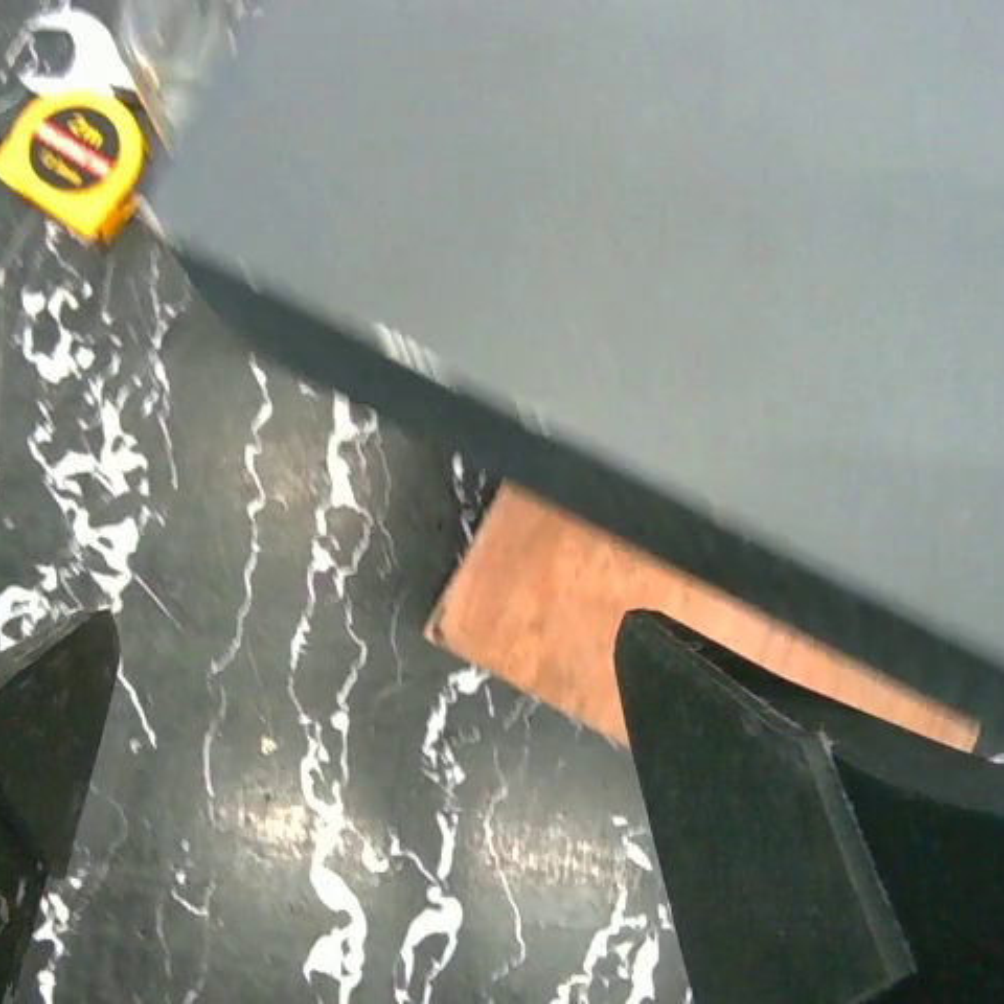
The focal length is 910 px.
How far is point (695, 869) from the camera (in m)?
0.114
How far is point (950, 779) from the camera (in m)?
0.077
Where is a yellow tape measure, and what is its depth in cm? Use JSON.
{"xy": [70, 157], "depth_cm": 38.5}
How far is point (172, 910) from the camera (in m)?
0.378
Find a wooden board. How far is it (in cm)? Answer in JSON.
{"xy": [549, 580], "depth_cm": 37.7}
